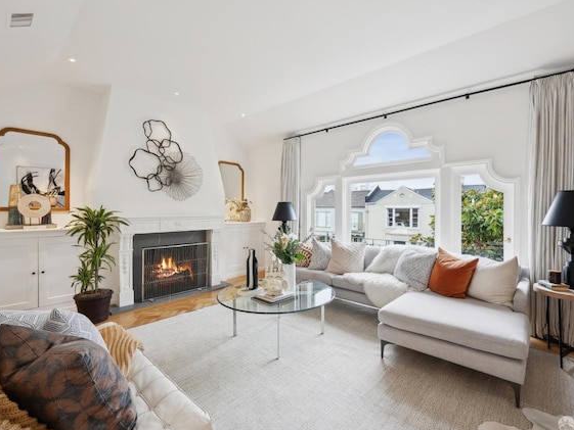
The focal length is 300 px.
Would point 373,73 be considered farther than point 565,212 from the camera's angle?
Yes

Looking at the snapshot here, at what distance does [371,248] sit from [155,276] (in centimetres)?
312

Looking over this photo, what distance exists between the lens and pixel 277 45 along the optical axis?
2857 mm

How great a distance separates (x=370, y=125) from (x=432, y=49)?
1491 mm

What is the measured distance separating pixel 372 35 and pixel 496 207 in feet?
7.71

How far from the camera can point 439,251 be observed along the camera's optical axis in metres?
3.17

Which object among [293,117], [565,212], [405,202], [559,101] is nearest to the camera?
[565,212]

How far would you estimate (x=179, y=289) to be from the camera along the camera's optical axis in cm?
462

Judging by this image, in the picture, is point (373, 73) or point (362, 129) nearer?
point (373, 73)

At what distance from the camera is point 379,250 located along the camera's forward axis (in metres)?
3.94

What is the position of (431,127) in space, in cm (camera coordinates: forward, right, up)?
(371, 185, 113)

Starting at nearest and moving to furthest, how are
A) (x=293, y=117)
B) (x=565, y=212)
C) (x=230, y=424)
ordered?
(x=230, y=424) → (x=565, y=212) → (x=293, y=117)

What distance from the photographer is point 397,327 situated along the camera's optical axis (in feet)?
7.88

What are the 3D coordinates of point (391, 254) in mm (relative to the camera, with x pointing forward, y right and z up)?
(3655, 1315, -500)

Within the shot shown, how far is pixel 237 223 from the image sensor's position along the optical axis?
5530 mm

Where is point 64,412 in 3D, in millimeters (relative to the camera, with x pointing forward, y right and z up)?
(983, -711, -634)

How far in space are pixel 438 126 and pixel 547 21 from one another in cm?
141

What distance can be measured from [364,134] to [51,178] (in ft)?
14.1

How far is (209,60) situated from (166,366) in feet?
9.75

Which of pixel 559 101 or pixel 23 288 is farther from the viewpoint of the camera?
pixel 23 288

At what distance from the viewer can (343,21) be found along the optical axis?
97.5 inches

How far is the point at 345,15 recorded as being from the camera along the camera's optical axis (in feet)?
7.86

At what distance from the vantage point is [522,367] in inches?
72.4
